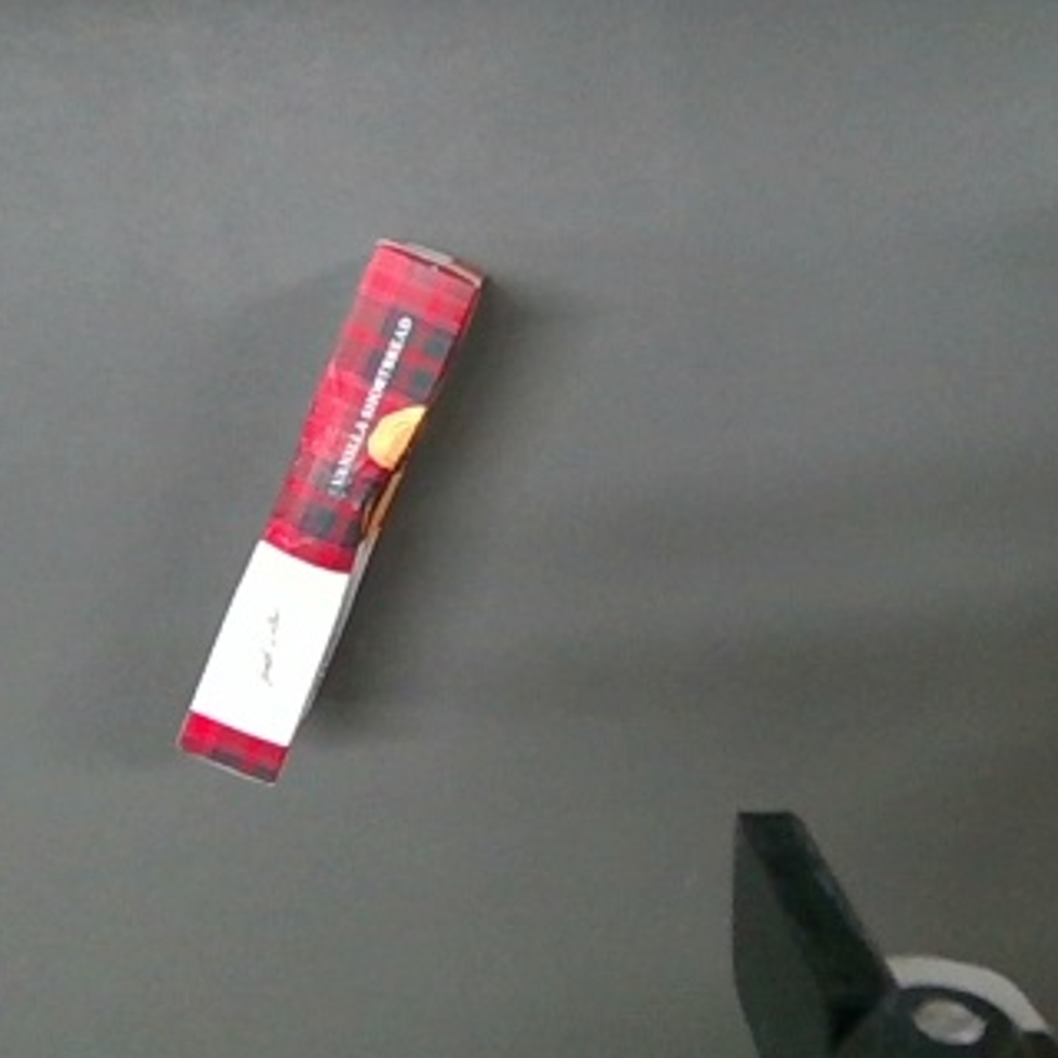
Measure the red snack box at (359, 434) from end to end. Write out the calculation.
Physical size ≈ 21.4 cm
Edges: (222, 765), (435, 254)
Size in the image = sqrt((435 - 222)^2 + (765 - 254)^2) = 554 px
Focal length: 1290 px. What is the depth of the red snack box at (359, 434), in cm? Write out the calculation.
Distance from the camera = focal length * physical size / size in the image = 1290 * 21.4 / 554 = 49.8 cm
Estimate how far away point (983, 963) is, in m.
0.610
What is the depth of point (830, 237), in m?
0.536
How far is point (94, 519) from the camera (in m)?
0.565
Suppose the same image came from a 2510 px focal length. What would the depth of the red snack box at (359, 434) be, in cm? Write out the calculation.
Distance from the camera = focal length * physical size / size in the image = 2510 * 21.4 / 554 = 97.0 cm
